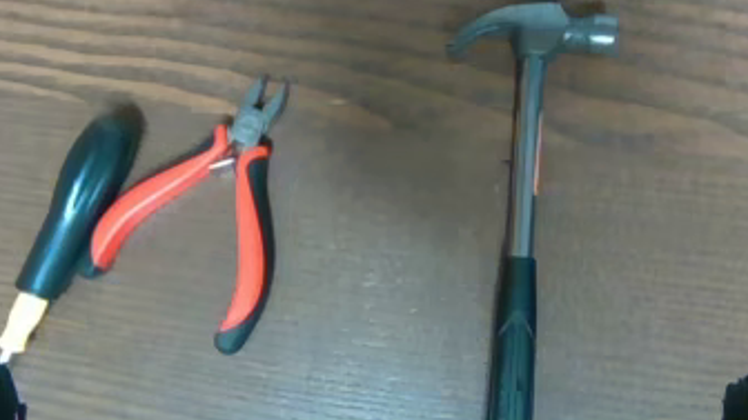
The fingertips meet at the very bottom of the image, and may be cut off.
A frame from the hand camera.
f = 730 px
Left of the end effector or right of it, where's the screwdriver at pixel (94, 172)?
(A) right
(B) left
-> B
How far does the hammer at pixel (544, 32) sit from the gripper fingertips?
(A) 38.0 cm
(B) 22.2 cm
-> B
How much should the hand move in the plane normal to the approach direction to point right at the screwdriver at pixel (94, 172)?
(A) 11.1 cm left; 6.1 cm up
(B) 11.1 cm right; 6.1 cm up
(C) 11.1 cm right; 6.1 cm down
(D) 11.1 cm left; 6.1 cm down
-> D
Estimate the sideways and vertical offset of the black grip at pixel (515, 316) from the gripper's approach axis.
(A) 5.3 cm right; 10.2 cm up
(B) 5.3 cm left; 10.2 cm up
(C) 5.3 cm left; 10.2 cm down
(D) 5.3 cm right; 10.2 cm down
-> D
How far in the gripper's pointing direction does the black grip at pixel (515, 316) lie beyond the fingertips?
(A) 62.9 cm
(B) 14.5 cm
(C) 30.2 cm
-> B
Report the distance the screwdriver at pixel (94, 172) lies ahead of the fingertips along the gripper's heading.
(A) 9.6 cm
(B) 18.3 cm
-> B
